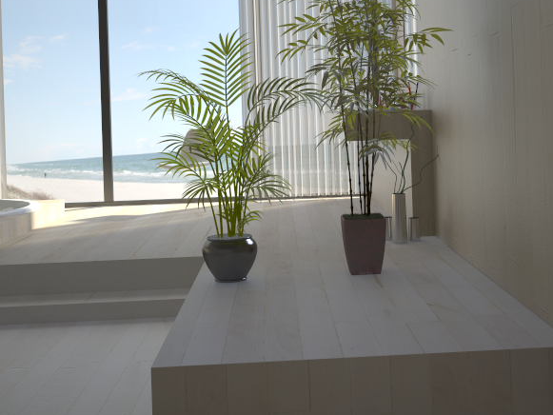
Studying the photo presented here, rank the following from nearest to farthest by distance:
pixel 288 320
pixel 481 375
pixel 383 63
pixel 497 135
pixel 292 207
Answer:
pixel 481 375 < pixel 288 320 < pixel 497 135 < pixel 383 63 < pixel 292 207

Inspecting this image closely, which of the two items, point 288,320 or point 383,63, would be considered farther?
point 383,63

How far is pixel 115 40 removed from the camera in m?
17.5

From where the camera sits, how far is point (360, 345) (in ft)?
9.34

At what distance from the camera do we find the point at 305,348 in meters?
2.85

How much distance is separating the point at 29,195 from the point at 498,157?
49.1ft

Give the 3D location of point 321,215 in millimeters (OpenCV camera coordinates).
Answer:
(341, 59, 6425)

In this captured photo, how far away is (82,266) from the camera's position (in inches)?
188

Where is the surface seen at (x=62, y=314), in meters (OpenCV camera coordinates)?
(-1.10, 0.54, 4.54)

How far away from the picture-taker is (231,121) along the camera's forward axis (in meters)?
17.9

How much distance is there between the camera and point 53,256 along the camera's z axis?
501 cm

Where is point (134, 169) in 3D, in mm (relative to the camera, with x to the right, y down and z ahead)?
(-2950, -801, 17865)

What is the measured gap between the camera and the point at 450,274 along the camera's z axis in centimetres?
396

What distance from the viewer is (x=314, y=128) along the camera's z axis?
755 centimetres

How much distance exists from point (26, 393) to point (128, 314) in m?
1.16

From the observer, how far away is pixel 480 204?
3.94 metres

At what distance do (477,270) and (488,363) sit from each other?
1.34 meters

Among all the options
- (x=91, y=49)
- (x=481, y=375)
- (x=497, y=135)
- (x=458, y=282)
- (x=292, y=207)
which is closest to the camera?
(x=481, y=375)

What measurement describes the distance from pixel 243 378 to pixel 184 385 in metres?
0.18

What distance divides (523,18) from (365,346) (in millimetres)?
1347

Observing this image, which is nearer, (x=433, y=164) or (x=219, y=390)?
(x=219, y=390)

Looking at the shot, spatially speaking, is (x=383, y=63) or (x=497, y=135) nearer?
(x=497, y=135)

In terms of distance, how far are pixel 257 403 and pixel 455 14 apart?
2.41 meters
